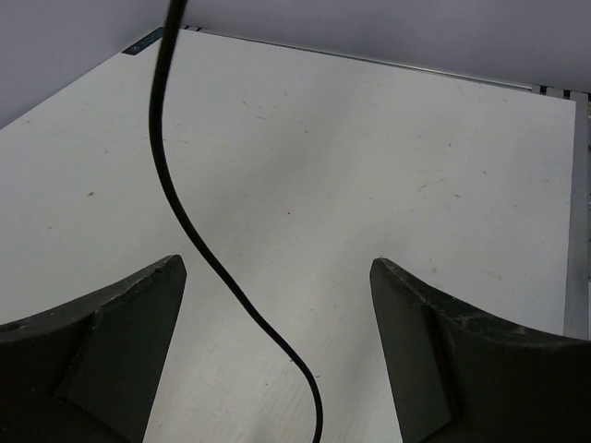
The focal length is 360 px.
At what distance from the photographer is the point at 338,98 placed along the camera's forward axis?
50.4 centimetres

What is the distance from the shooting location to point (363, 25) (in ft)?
1.916

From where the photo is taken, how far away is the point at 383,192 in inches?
15.38

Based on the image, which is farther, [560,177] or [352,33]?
[352,33]

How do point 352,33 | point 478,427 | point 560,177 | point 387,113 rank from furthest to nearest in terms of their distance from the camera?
1. point 352,33
2. point 387,113
3. point 560,177
4. point 478,427

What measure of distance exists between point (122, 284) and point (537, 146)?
1.574 feet

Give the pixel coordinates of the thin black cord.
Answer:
(185, 221)

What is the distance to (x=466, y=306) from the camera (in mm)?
93

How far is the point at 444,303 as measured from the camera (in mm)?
94

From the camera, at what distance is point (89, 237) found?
0.375 meters

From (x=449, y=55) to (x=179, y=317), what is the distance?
543mm

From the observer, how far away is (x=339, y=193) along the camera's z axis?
39.3cm

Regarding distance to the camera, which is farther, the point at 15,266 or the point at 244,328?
the point at 15,266

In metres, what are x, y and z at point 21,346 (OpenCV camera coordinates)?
(-0.046, 0.021, 0.061)

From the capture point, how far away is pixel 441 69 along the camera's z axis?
0.573 m

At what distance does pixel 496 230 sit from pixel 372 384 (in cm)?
19.9

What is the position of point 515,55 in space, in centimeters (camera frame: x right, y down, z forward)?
(32.9, -24.5, 51.9)

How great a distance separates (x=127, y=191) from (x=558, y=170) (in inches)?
19.05
